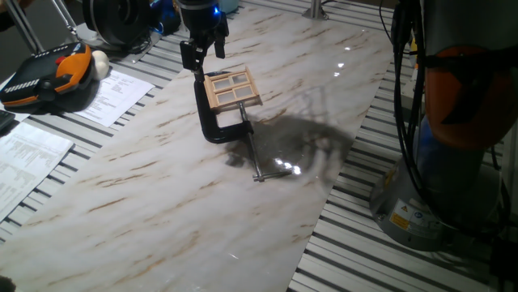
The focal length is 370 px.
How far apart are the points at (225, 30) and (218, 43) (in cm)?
3.2
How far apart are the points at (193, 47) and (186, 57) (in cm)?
2.7
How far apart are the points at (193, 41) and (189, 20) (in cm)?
4.1
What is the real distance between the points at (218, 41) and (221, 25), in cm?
3.6
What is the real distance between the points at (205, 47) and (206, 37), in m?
0.019
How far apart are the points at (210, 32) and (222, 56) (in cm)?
9.5
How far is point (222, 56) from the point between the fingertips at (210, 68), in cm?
4.5
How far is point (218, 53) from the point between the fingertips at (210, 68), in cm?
4.6
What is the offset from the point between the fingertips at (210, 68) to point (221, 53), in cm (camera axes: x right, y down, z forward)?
2.2, -3.8, 1.4
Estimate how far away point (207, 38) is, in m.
0.756
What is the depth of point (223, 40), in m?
0.830
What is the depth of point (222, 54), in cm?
85.6
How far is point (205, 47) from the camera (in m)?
0.760
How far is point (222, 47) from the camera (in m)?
0.840
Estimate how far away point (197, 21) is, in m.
0.713
